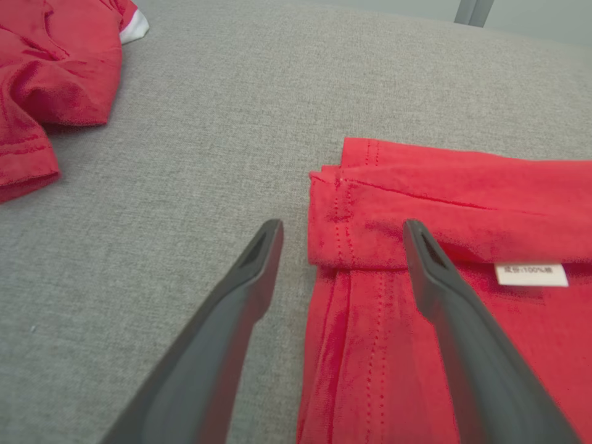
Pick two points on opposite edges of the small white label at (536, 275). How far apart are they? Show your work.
Actual size ≈ 2.8 cm
Edge pixels: (496, 275), (565, 275)
Size in the image = 565 − 496 = 69 px
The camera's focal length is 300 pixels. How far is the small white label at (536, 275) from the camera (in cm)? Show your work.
Depth = focal length × actual size / size in the image = 300 × 2.8 / 69 = 12.2 cm
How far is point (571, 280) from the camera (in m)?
0.131
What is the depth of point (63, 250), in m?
0.129
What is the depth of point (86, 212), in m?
0.139
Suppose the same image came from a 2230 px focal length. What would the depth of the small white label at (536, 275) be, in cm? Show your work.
Depth = focal length × actual size / size in the image = 2230 × 2.8 / 69 = 90.5 cm
